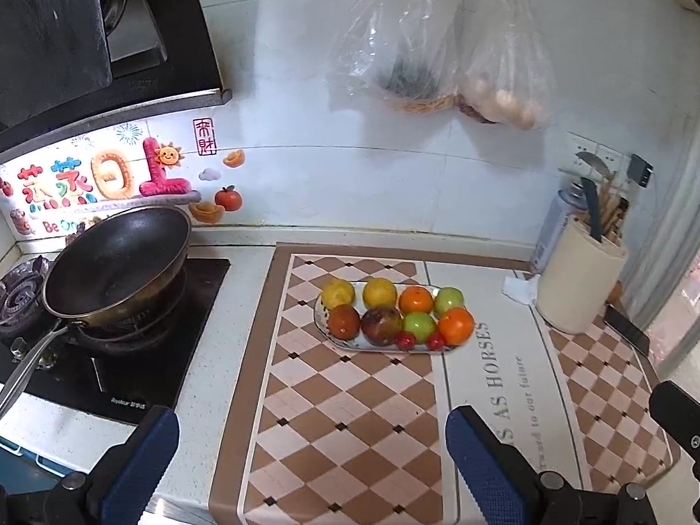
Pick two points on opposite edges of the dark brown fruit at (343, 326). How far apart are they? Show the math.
Real size ~ 5.6 cm
Opposite edges: (343, 304), (343, 340)
Size in the image = 340 - 304 = 36 px
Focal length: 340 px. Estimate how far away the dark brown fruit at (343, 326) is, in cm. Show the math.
Distance = focal length * real size / size in the image = 340 * 5.6 / 36 = 52.9 cm
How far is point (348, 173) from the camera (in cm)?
63.3
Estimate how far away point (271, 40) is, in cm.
44.4
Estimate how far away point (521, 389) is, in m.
0.484
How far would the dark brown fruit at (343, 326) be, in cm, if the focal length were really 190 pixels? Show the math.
Distance = focal length * real size / size in the image = 190 * 5.6 / 36 = 29.6 cm
